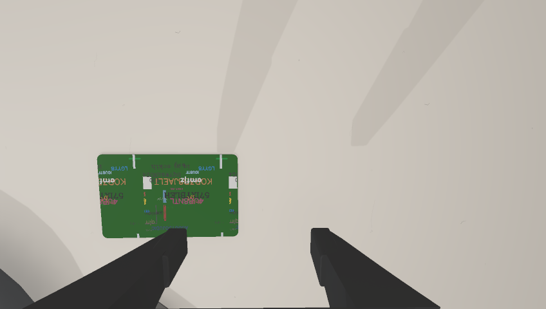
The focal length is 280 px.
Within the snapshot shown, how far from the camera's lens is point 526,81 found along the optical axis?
18.1 centimetres

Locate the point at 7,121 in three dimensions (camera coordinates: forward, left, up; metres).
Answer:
(0.168, 0.159, 0.020)

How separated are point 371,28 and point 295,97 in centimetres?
6.2

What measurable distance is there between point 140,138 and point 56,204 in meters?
0.07

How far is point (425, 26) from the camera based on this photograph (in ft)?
0.57

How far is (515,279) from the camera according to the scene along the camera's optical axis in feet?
0.65

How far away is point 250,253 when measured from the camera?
187mm

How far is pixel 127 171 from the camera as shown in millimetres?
175

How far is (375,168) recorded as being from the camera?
0.601ft

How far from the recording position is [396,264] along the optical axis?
0.19 metres

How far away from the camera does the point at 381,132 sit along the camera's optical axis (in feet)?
0.59

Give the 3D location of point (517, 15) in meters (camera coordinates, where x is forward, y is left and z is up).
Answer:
(0.175, -0.152, 0.087)

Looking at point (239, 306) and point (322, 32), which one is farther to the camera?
point (239, 306)

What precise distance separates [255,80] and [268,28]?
0.03 metres

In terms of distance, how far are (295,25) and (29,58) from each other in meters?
0.16
